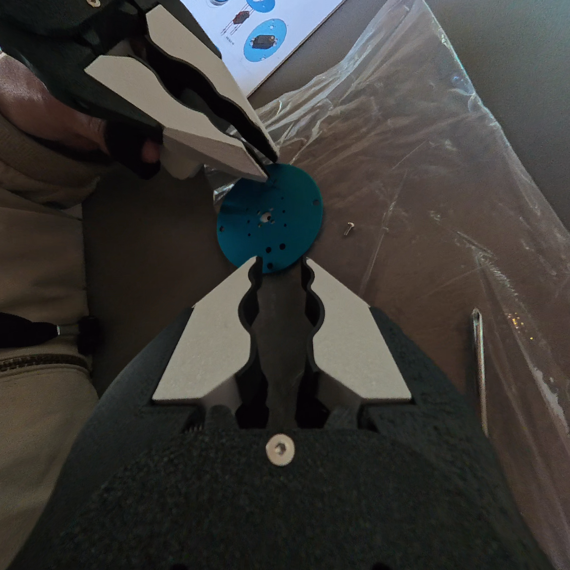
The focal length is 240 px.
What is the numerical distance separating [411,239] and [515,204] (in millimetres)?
49

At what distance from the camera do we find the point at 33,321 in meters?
0.167

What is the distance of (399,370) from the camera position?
70 mm

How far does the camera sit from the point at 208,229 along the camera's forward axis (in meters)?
0.189

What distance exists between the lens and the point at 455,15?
0.148 metres

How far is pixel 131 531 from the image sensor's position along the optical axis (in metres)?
0.040

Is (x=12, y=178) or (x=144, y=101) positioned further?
(x=12, y=178)

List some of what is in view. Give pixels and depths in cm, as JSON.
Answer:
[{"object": "loose screw", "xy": [349, 229], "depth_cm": 14.8}]

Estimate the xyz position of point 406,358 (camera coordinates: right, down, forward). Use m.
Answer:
(0.038, 0.023, 0.074)

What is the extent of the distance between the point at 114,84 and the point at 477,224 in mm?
200

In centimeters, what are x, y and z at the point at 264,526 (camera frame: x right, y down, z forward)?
(-0.3, 4.0, 4.0)

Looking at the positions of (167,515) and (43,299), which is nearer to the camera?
(167,515)

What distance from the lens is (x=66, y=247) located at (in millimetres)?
222

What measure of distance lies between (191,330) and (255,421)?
95 millimetres

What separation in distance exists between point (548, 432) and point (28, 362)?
0.284m

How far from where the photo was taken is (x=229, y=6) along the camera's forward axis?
0.224m

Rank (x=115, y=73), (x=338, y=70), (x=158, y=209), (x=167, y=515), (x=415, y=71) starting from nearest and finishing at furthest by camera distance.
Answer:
(x=167, y=515) → (x=115, y=73) → (x=415, y=71) → (x=338, y=70) → (x=158, y=209)

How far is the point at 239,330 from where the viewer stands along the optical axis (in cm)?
8.4
